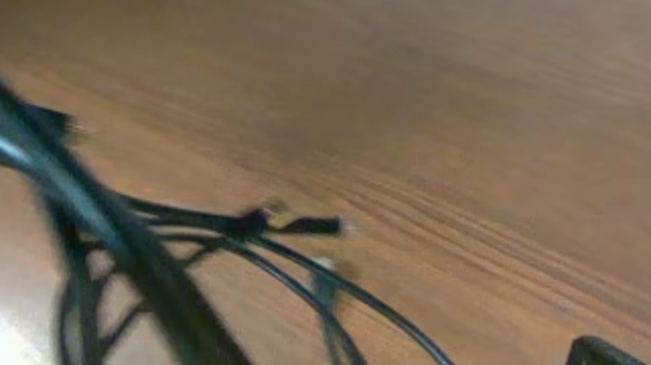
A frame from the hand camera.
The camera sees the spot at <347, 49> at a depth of 62.0 centimetres.
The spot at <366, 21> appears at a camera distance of 63.1 centimetres.
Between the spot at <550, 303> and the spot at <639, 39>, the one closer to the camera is the spot at <550, 303>.
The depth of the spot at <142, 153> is 63.0 centimetres.
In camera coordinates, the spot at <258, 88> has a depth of 62.8 centimetres.
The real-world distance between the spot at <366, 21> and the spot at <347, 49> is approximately 3.7 centimetres.
